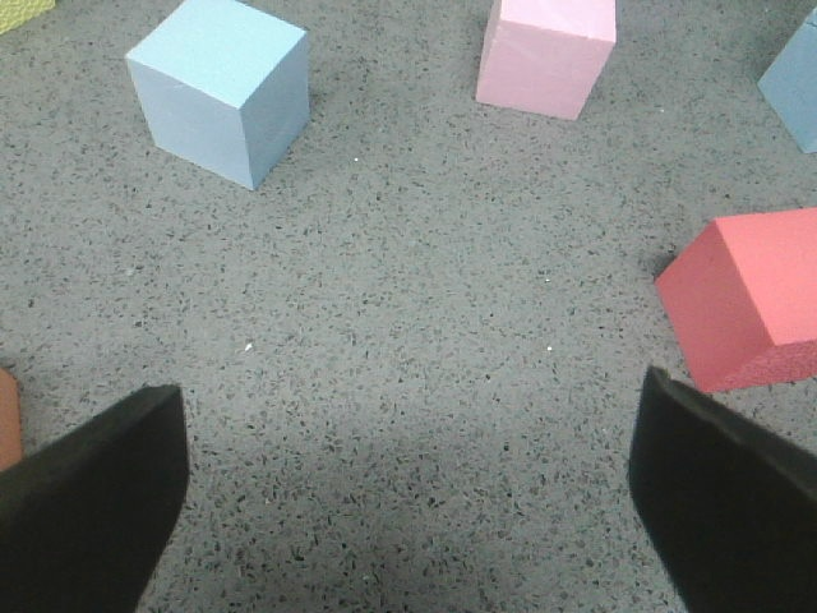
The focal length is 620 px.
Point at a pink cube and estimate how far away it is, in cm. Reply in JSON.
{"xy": [545, 47], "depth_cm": 33.7}
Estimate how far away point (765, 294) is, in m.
0.260
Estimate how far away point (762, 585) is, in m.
0.071
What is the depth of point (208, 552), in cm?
24.3
